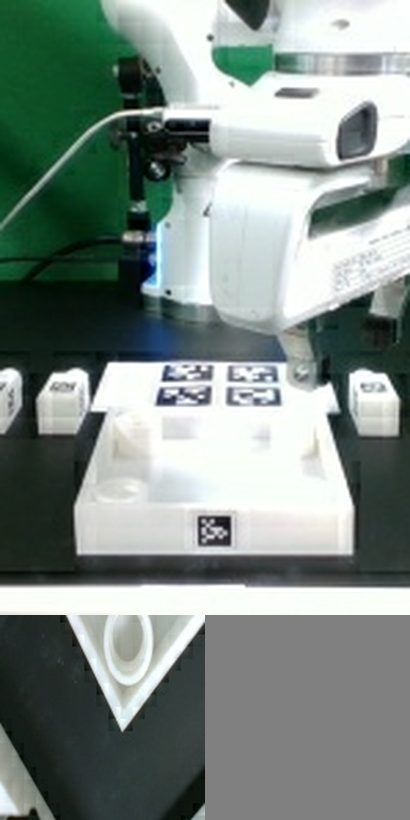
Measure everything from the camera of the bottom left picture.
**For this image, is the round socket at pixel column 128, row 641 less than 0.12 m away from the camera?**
No.

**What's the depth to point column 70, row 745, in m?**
Around 0.199 m.

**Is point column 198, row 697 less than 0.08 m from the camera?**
No.

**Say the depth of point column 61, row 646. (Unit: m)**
Around 0.185 m.

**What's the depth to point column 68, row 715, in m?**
Around 0.194 m.

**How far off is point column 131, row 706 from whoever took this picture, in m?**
Around 0.158 m.

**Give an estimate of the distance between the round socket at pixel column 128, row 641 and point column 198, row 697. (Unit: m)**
Around 0.062 m.

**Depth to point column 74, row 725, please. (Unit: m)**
Around 0.195 m.

